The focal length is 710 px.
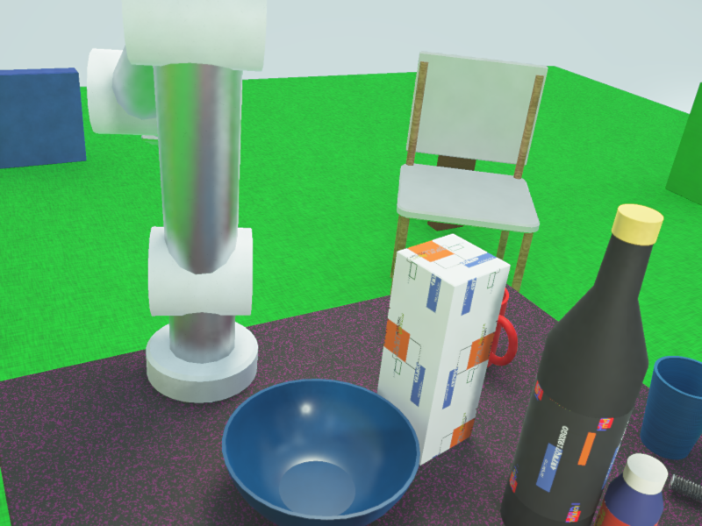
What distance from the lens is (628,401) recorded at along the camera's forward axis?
52.5 centimetres

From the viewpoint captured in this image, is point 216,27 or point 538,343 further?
point 538,343

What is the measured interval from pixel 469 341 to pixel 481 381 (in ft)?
0.224

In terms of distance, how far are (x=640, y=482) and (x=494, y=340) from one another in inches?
11.18

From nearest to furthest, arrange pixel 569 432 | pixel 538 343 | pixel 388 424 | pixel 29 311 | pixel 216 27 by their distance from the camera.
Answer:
pixel 216 27 < pixel 569 432 < pixel 388 424 < pixel 538 343 < pixel 29 311

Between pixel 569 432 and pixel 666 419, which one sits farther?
pixel 666 419

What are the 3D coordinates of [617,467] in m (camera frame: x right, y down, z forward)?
(0.263, 0.202, 0.698)

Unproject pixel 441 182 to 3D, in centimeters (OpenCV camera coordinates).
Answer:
(30.5, -26.9, 237.1)

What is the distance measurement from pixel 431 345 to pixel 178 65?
311 mm

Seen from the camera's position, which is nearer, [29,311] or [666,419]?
[666,419]

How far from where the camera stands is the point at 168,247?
2.175 feet

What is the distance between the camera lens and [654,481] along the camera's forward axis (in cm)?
53.6

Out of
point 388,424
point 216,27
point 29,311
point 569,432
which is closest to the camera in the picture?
point 216,27

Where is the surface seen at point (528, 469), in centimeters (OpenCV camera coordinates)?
(14.5, 16.9, 57.7)

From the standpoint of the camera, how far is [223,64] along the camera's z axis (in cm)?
51.9

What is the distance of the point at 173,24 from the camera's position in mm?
484

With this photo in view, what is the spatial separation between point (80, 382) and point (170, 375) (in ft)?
0.342

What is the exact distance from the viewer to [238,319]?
2361 millimetres

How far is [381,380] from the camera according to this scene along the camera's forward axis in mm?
690

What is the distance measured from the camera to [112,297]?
2406 millimetres

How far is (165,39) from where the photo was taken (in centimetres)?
49.1

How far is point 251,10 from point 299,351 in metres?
0.430

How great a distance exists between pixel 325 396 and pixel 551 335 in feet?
0.775
